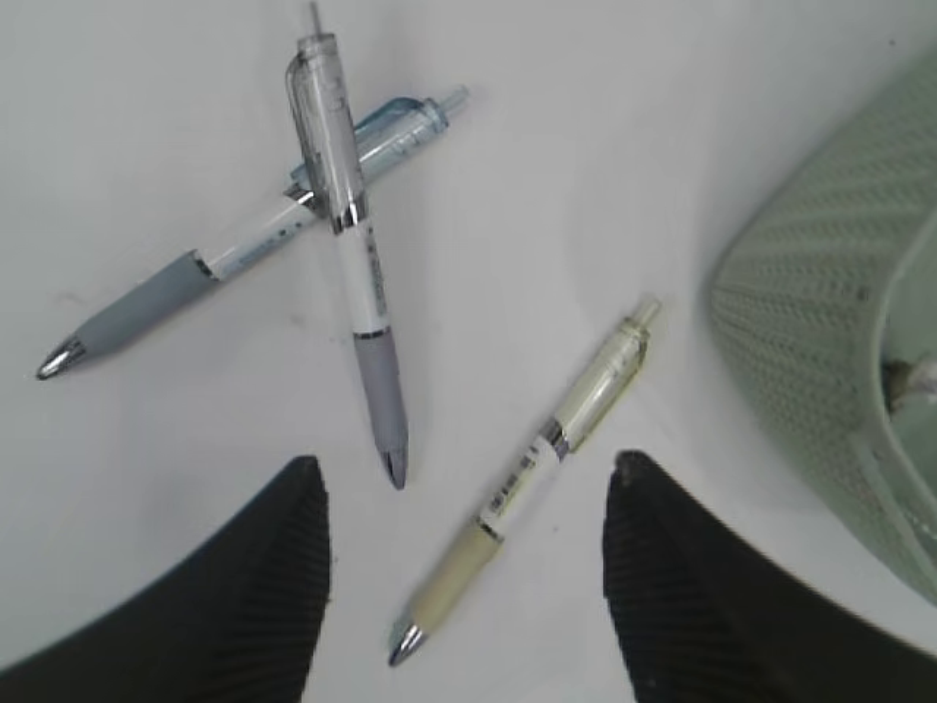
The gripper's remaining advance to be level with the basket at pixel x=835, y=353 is 0.06 meters.
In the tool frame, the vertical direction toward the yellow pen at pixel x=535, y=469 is down.
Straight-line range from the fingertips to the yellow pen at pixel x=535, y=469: 0.13 meters.
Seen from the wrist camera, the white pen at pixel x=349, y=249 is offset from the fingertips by 0.03 meters to the left.
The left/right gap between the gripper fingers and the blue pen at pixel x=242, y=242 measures 0.06 meters to the left.
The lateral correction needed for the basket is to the right.
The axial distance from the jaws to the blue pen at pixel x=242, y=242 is 0.11 meters.
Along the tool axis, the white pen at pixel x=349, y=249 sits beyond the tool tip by 0.10 meters.
